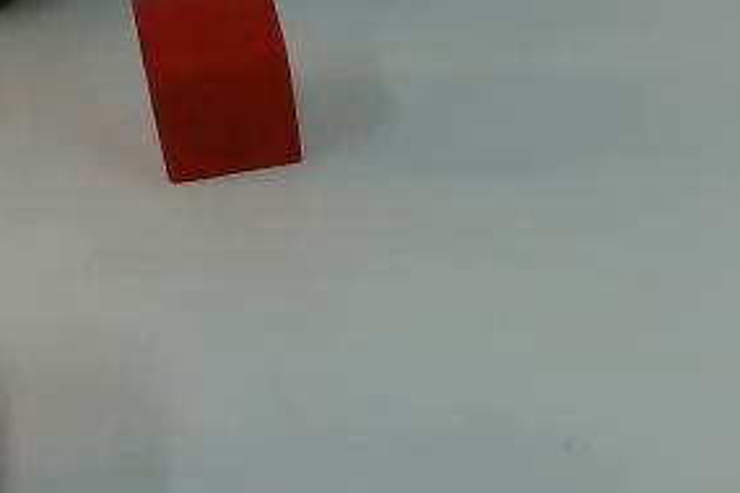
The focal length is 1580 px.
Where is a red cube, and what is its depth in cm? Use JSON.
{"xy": [216, 79], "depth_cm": 53.3}
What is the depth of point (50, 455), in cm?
49.0
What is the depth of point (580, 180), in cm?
55.9
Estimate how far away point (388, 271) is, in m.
0.535
